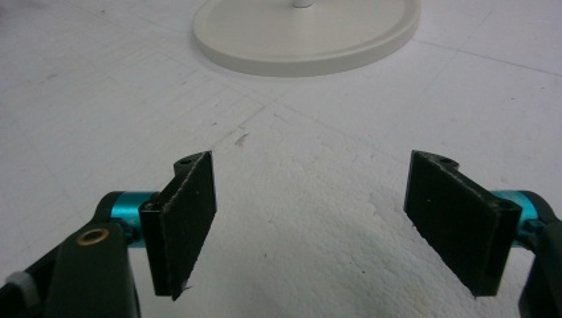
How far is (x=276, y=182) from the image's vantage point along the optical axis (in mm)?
145

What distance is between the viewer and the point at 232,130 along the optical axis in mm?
174

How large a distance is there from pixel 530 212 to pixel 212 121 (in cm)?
15.8

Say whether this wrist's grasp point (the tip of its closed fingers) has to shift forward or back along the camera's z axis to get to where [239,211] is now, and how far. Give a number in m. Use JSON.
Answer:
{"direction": "forward", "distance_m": 0.023}

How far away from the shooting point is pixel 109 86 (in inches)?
8.84

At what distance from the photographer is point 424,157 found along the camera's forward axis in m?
0.09

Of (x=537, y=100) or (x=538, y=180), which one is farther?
(x=537, y=100)

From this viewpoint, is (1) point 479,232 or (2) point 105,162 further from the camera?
(2) point 105,162

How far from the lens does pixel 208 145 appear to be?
0.17 meters

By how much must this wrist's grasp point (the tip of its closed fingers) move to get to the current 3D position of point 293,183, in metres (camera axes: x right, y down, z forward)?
(-0.002, 0.006, 0.031)

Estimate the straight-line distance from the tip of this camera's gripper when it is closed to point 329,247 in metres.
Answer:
0.03

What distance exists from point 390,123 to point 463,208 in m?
0.10

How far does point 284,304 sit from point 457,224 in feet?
0.22

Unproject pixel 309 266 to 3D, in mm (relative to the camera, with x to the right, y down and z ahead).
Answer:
(12, 43, 115)

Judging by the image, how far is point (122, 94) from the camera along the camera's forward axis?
21.5 cm

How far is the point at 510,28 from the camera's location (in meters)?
0.22

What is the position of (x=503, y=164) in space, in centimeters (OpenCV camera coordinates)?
(10.7, 0.3, 13.7)

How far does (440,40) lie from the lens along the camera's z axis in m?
0.22

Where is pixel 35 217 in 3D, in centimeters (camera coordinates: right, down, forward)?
(-12.5, 3.0, 14.5)

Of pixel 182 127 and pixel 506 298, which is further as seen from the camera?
pixel 182 127

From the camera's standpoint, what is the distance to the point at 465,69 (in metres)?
0.19

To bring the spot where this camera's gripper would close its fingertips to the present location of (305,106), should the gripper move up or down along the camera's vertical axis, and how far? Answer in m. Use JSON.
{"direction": "up", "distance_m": 0.039}

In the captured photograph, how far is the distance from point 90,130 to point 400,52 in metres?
0.23

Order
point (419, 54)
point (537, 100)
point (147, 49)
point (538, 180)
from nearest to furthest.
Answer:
point (538, 180)
point (537, 100)
point (419, 54)
point (147, 49)

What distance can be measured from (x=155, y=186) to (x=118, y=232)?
0.09 metres

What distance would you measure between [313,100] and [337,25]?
84mm

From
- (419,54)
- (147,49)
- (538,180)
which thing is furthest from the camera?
(147,49)
